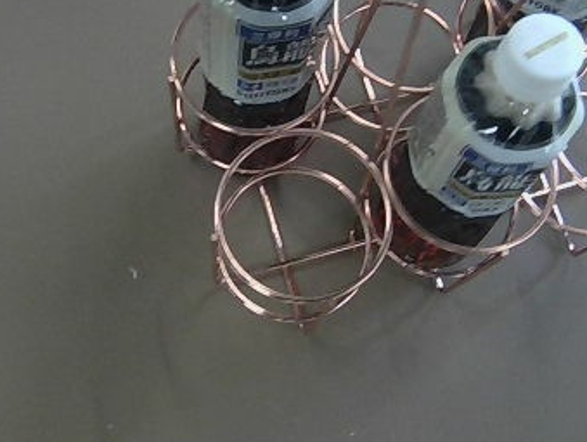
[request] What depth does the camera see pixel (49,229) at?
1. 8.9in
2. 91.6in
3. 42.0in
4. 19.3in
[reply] 4
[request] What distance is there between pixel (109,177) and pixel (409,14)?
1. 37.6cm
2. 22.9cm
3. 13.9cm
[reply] 2
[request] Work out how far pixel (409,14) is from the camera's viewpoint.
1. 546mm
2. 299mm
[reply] 1
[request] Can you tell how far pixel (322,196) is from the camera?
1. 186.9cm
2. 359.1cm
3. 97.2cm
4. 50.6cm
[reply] 4
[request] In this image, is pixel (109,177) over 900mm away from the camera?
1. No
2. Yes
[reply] 1
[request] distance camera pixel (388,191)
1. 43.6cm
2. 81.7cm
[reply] 1
